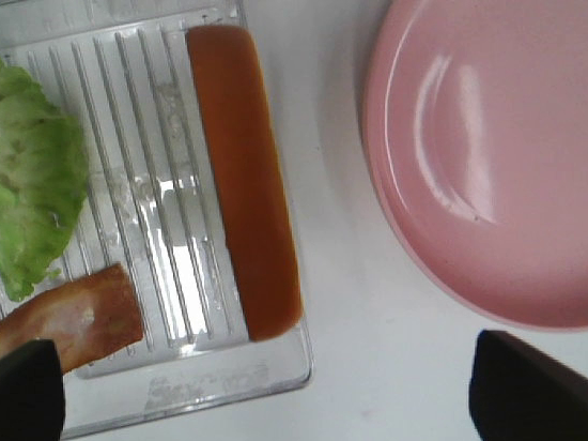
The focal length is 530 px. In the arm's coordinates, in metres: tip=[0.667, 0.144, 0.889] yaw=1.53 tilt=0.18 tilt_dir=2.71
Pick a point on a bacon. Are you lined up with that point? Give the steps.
Bacon: pixel (70, 320)
Going straight down, the gripper lands at: (253, 320)
Error right in the image ~ -0.085 m
Error up in the image ~ -0.045 m
Image right, in the arm's axes = (cos(yaw), sin(yaw)) = (cos(1.53), sin(1.53)) = (0.041, 0.999)
Image up, in the arm's axes = (-sin(yaw), cos(yaw)) = (-0.999, 0.041)
Move = error right * image right + error up * image up = -0.085 * (0.041, 0.999) + (-0.045) * (-0.999, 0.041) = (0.041, -0.087) m
Target = tip + move = (0.667, 0.144) + (0.041, -0.087) = (0.708, 0.057) m
Length of the move = sqrt(0.041**2 + (-0.087)**2) = 0.096 m
Lined up (within 0.02 m)? 0.096 >= 0.02, so no
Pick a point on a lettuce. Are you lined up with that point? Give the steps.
Lettuce: pixel (11, 162)
Going straight down, the gripper lands at: (253, 320)
Error right in the image ~ -0.105 m
Error up in the image ~ 0.037 m
Image right, in the arm's axes = (cos(yaw), sin(yaw)) = (cos(1.53), sin(1.53)) = (0.041, 0.999)
Image up, in the arm's axes = (-sin(yaw), cos(yaw)) = (-0.999, 0.041)
Move = error right * image right + error up * image up = -0.105 * (0.041, 0.999) + 0.037 * (-0.999, 0.041) = (-0.041, -0.103) m
Target = tip + move = (0.667, 0.144) + (-0.041, -0.103) = (0.626, 0.041) m
Length of the move = sqrt((-0.041)**2 + (-0.103)**2) = 0.111 m
Lined up (within 0.02 m)? 0.111 >= 0.02, so no
